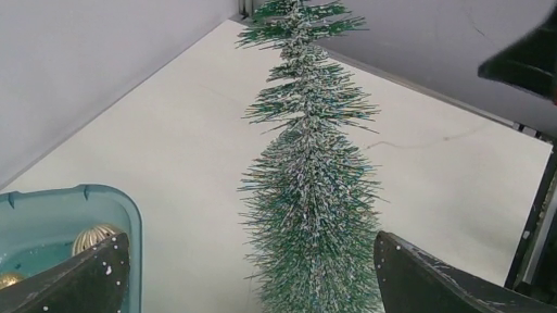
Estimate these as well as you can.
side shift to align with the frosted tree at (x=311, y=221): 42mm to the right
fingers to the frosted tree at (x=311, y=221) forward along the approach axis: 98mm
